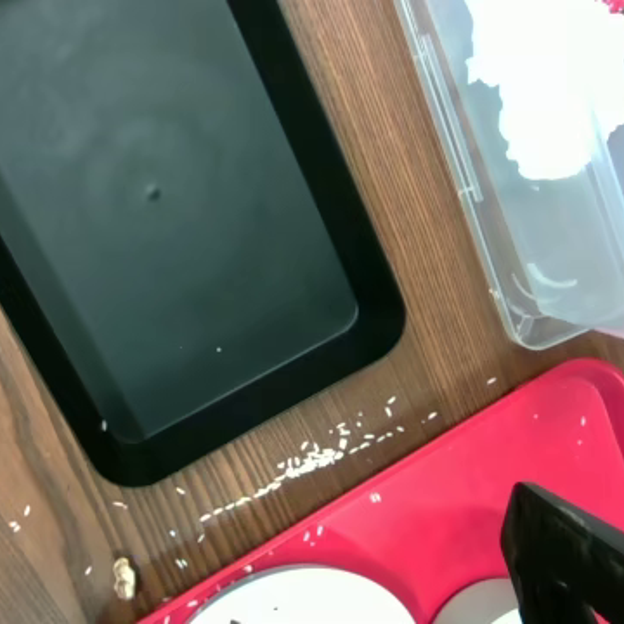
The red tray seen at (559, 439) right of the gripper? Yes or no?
yes
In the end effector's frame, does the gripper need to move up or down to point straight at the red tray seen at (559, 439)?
The gripper should go down.
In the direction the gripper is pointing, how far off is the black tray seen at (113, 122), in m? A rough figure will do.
0.25 metres or so.
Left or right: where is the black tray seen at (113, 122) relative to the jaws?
Pretty sure it's left.
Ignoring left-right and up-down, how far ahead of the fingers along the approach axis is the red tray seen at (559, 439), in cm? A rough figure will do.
24 centimetres along the approach axis.
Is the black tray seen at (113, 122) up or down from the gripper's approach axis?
It's up in the gripper's frame.
